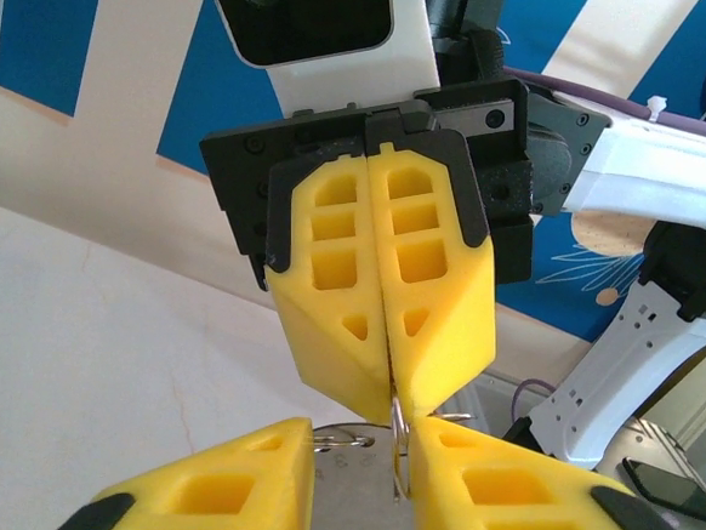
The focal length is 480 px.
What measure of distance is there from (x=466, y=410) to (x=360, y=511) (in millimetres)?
282

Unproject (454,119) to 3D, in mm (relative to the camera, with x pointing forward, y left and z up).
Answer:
(148, -31, 45)

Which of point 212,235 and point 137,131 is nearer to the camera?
point 137,131

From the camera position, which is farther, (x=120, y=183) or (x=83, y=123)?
(x=120, y=183)

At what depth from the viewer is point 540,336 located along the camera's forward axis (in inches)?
32.43

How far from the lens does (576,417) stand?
1.501 feet

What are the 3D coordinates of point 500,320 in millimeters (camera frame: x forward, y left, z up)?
(804, -248, -94)

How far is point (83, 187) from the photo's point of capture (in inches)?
26.41

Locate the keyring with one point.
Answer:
[399,449]

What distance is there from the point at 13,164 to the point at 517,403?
848mm

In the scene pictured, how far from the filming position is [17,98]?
61.2cm

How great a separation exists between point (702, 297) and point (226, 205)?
0.382m

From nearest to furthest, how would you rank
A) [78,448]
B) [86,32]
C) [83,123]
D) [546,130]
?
1. [546,130]
2. [78,448]
3. [86,32]
4. [83,123]

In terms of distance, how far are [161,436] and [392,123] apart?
430mm

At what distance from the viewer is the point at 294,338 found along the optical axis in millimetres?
107

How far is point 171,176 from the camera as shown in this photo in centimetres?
66.8

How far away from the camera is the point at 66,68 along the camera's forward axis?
597 mm

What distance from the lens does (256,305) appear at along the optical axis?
692 millimetres
